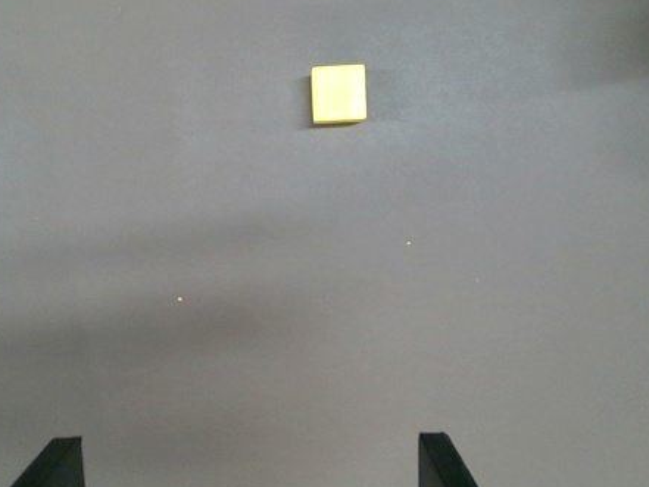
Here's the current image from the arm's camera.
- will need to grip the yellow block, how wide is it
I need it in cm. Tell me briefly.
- Best guess: 4.8 centimetres.
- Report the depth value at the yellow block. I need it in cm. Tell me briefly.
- It's about 51.4 centimetres away.
